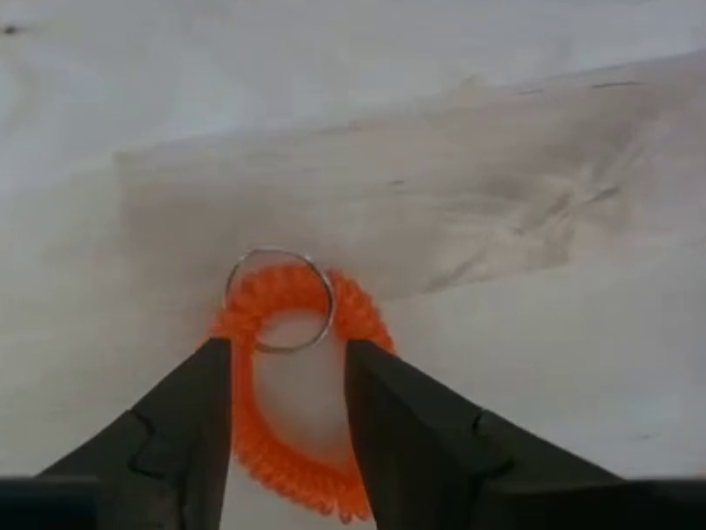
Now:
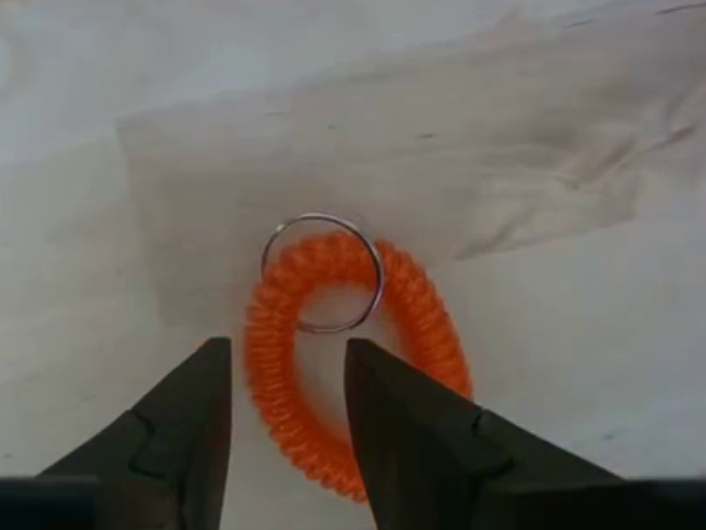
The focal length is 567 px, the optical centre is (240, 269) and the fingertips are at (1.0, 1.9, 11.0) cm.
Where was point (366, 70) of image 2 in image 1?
[340, 121]
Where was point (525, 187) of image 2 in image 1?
[476, 231]
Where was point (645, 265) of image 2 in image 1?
[578, 305]
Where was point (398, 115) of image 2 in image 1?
[366, 162]
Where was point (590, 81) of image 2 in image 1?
[534, 141]
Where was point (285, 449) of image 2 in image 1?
[244, 461]
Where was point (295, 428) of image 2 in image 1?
[252, 441]
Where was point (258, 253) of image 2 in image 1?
[223, 282]
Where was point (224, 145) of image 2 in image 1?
[206, 181]
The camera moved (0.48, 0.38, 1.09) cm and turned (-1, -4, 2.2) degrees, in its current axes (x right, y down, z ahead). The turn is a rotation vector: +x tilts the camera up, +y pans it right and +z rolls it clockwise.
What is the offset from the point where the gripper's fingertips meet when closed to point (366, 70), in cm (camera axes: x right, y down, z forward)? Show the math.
In image 1: (340, 121)
Lens distortion: small
Corrected for the turn = (340, 121) rotated by (1, 4, -2.2) degrees = (376, 104)
Shift in y = 104 - 70 = 34 px
Pixels from centre = 104 - 269 = -165 px
Depth = (focal length · move down - pixels from centre · move ahead) / shift = (567 · 0.38 - (-165) · 1.09) / 34 = (215.46 - (-179.85)) / 34 = 395.31 / 34 = 11.6 cm
Right of the camera = (x - centre x) · depth / focal length = (366 - 240) · 11.6 / 567 = 2.6 cm
Down from the camera = (y - centre y) · depth / focal length = (70 - 269) · 11.6 / 567 = -4.1 cm
From the fingertips = (right, down, depth) - fingertips = (2.6, -4.1, 11.6) - (1.0, 1.9, 11.0) = (1.6, -6.0, 0.6) cm
If I closed now, would that point be between the fingertips? no
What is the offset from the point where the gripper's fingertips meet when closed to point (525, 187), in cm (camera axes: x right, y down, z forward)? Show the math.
In image 1: (476, 231)
Lens distortion: small
Corrected for the turn = (476, 231) rotated by (1, 4, -2.2) degrees = (522, 210)
Shift in y = 210 - 187 = 23 px
Pixels from centre = 210 - 269 = -59 px
Depth = (focal length · move down - pixels from centre · move ahead) / shift = (567 · 0.38 - (-59) · 1.09) / 23 = (215.46 - (-64.31)) / 23 = 279.77 / 23 = 12.2 cm
Right of the camera = (x - centre x) · depth / focal length = (525 - 240) · 12.2 / 567 = 6.1 cm
Down from the camera = (y - centre y) · depth / focal length = (187 - 269) · 12.2 / 567 = -1.8 cm
From the fingertips = (right, down, depth) - fingertips = (6.1, -1.8, 12.2) - (1.0, 1.9, 11.0) = (5.1, -3.7, 1.2) cm
If I closed now, would that point be between the fingertips? no
